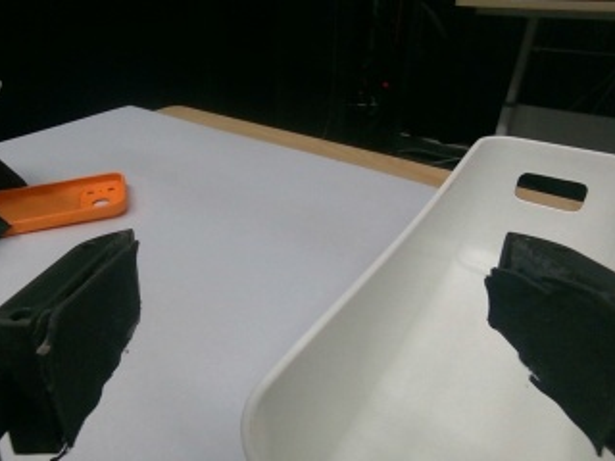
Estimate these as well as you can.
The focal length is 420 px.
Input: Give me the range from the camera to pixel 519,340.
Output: roughly 8.5 cm
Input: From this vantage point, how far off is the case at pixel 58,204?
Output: roughly 38.2 cm
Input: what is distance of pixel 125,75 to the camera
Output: roughly 126.2 cm
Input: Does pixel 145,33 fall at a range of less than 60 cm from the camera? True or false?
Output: false
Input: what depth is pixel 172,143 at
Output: roughly 53.3 cm
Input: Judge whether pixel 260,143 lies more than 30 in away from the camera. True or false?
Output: false
